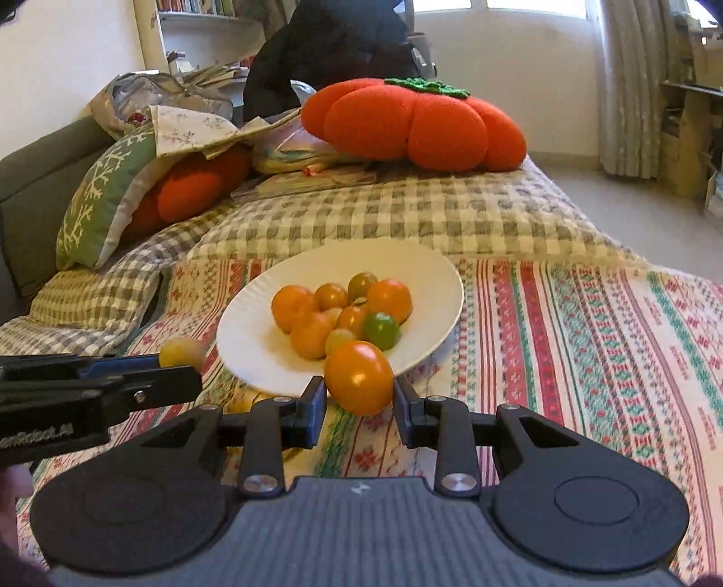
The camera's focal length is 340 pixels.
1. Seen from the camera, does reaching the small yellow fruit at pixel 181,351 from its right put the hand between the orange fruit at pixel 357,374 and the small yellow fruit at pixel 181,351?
yes
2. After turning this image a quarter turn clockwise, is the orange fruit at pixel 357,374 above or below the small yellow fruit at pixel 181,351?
below
